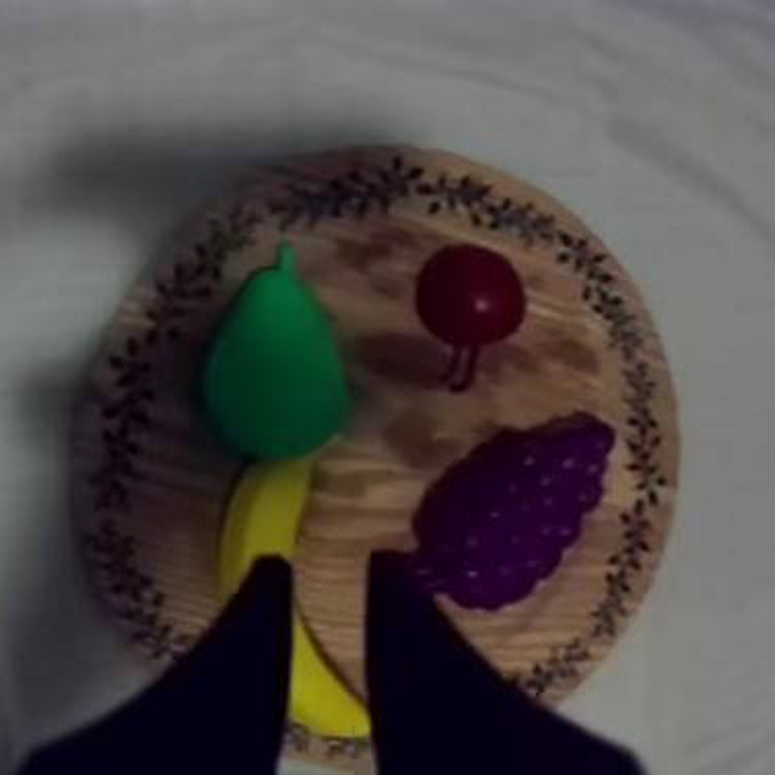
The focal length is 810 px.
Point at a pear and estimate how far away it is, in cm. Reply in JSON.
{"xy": [277, 405], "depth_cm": 32.5}
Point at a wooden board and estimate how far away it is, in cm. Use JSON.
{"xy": [369, 205], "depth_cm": 37.2}
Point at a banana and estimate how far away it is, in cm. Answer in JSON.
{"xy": [268, 499], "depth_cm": 33.9}
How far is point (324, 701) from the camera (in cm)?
33.7
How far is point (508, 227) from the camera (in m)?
0.388
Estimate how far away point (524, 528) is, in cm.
34.8
